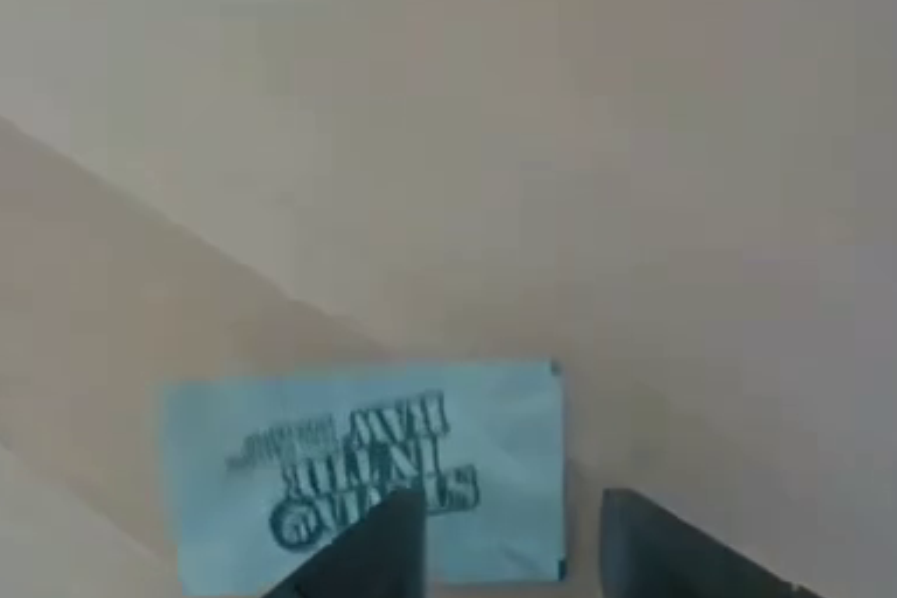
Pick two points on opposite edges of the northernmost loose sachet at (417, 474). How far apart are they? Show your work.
Real size ~ 6.3 cm
Opposite edges: (168, 485), (563, 469)
Apparent size = sqrt((563 - 168)**2 + (485 - 469)**2) = 395 px
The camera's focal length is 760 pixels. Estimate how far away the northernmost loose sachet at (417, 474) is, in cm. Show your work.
Depth = focal length * real size / apparent size = 760 * 6.3 / 395 = 12.1 cm
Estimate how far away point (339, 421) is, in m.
0.118
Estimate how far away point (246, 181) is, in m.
0.122
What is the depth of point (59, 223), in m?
0.127
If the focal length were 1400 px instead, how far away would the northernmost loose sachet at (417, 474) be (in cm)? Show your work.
Depth = focal length * real size / apparent size = 1400 * 6.3 / 395 = 22.3 cm
